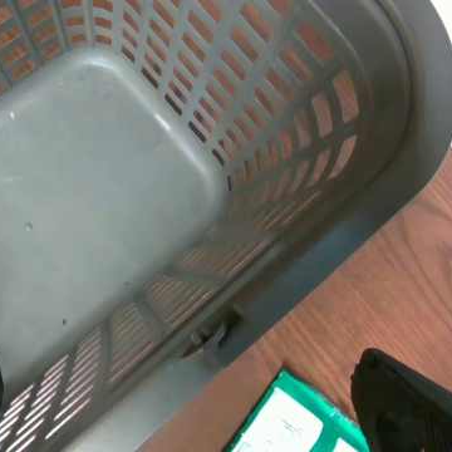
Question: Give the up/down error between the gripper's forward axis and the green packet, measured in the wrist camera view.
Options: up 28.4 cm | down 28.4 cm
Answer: down 28.4 cm

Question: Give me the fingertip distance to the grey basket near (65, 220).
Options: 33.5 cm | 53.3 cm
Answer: 33.5 cm

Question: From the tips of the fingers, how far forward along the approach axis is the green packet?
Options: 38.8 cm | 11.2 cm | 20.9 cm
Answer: 20.9 cm

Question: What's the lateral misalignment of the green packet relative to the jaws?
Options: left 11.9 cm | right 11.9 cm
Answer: right 11.9 cm

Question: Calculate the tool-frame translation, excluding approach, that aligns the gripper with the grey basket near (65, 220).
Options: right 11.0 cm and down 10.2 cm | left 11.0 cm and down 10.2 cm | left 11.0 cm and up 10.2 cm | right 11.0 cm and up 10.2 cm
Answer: left 11.0 cm and down 10.2 cm

